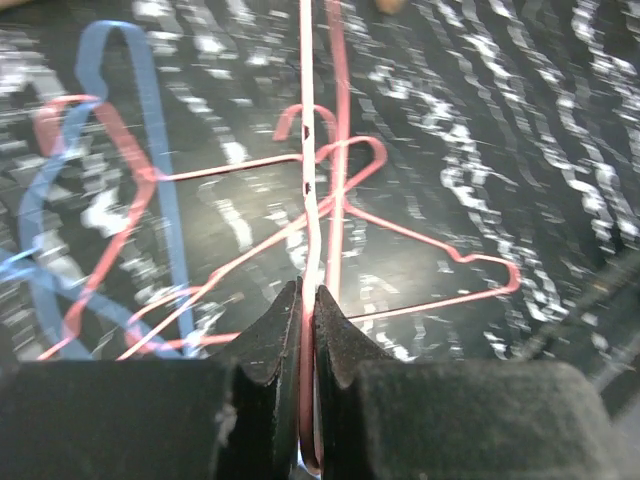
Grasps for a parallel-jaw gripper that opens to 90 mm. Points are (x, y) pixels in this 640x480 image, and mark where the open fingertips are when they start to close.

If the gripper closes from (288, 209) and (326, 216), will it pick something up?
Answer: Yes

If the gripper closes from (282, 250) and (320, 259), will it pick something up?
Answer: No

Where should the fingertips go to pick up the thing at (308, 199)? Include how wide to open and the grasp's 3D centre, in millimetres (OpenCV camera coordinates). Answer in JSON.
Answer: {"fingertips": [[277, 195], [335, 196]], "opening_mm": 54, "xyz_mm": [-5, -42, 351]}

